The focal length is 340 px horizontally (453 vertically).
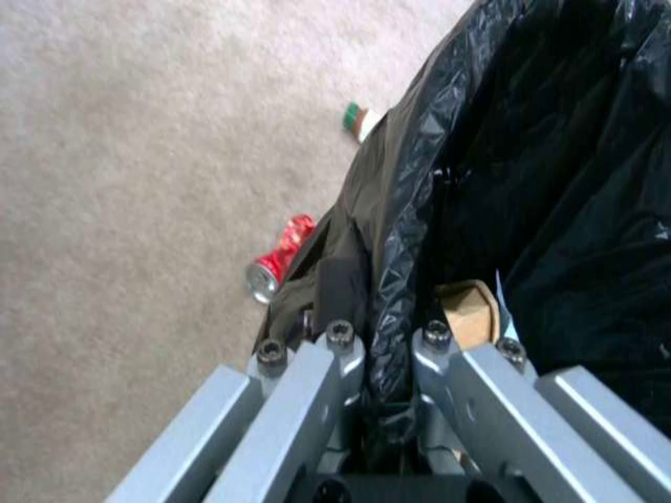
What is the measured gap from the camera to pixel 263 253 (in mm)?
525

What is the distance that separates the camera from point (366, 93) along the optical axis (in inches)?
30.31

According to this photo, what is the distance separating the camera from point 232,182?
0.559m

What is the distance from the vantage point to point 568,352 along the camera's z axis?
210mm

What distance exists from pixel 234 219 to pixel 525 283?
0.425 m

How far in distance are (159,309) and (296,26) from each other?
583 millimetres

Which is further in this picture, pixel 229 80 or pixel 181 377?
pixel 229 80

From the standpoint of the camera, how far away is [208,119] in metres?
0.596

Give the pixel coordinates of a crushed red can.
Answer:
(280,256)

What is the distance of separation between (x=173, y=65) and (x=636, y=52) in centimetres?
66.8

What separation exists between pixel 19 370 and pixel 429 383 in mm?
471

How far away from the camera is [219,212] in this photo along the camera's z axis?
530mm

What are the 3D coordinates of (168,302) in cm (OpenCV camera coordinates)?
(-22.1, 5.4, 45.2)

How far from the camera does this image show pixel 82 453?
1.181ft

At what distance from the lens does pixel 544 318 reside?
0.709ft

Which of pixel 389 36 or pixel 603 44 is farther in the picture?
pixel 389 36

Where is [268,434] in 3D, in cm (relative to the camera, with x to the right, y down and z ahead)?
(-1.3, 2.7, 6.7)

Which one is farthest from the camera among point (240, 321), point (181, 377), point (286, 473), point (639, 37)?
point (240, 321)
